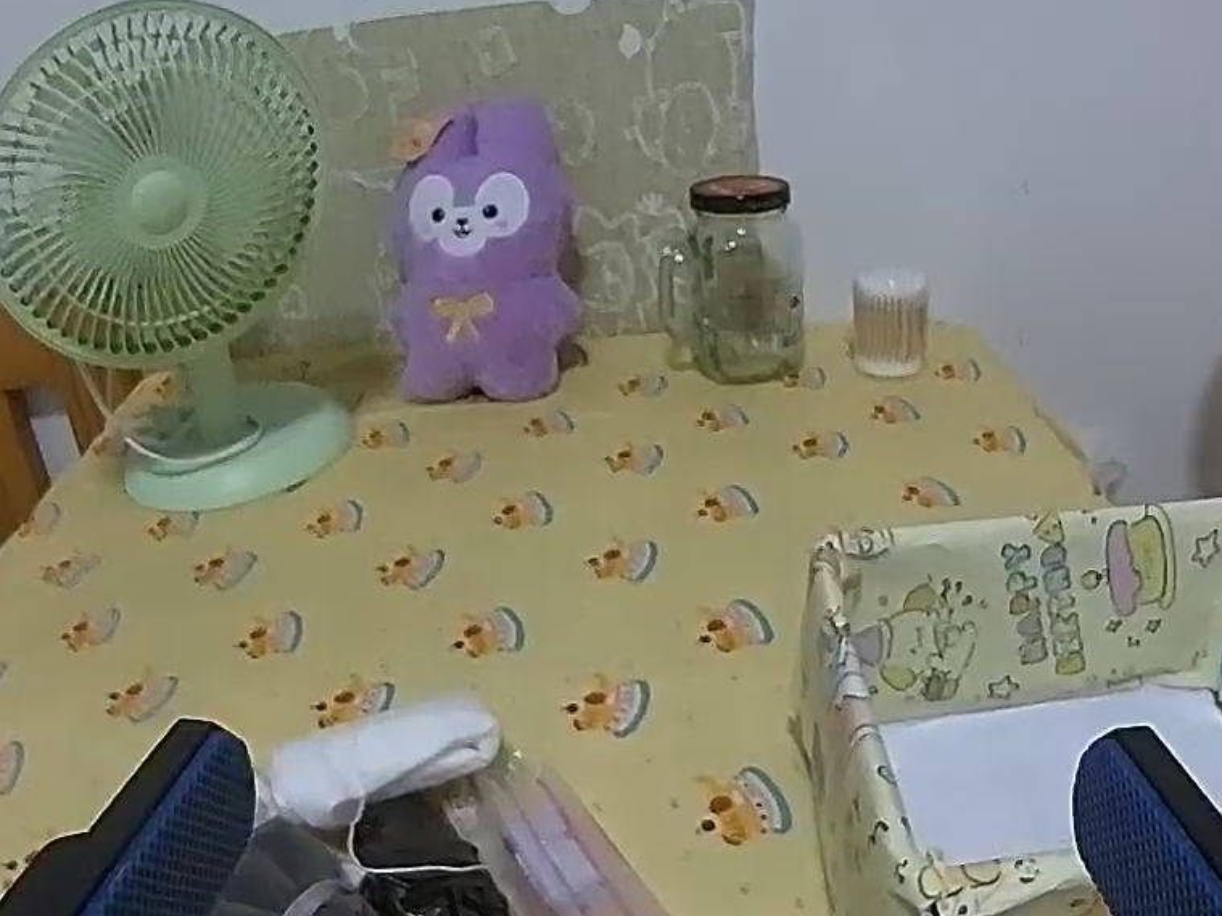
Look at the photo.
[request] depth from camera for the purple plush bunny at (487, 311)
Report lengths in inches.
[reply] 27.5 inches
[request] depth from camera for the green desk fan at (147, 165)
Report lengths in inches.
[reply] 18.6 inches
[request] depth from camera for the patterned storage box at (1219, 594)
Report lengths in inches.
[reply] 14.2 inches
[request] Set the gripper width for the purple plush bunny at (487, 311): how wide is it? Report lengths in inches.
[reply] 4.8 inches
